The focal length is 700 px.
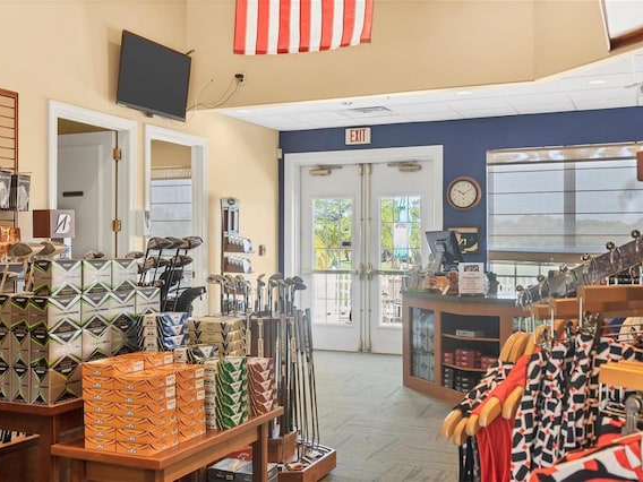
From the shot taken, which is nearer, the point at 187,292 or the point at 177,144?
the point at 187,292

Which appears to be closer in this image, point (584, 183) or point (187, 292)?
point (187, 292)

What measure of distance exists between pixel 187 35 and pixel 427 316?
12.5 ft

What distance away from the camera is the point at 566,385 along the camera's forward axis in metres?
1.66

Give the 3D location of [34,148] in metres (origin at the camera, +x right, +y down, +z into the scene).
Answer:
(-2.23, -0.72, 5.46)

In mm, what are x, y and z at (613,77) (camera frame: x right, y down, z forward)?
(2663, -1494, 6435)

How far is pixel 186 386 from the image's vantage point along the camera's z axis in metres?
2.55

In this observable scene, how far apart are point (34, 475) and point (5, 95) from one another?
10.5 feet

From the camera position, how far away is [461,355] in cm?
634

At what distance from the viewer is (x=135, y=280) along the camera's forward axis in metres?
3.05

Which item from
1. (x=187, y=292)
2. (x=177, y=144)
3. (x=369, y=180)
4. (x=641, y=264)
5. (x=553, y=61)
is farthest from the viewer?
(x=369, y=180)

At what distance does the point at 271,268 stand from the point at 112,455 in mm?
6954

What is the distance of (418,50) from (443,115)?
6.57ft

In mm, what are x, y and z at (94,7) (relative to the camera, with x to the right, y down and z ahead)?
(-1976, -2035, 6112)

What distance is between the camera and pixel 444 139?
343 inches

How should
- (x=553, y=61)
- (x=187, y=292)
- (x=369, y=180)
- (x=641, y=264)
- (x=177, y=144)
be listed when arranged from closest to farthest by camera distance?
(x=641, y=264), (x=187, y=292), (x=553, y=61), (x=177, y=144), (x=369, y=180)

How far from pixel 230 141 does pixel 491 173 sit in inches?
124

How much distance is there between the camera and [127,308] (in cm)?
297

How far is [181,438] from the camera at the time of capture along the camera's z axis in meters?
2.55

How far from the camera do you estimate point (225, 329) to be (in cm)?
305

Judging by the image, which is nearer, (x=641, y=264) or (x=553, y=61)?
(x=641, y=264)

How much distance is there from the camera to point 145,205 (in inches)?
265

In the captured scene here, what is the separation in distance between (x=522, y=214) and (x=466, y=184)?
745mm
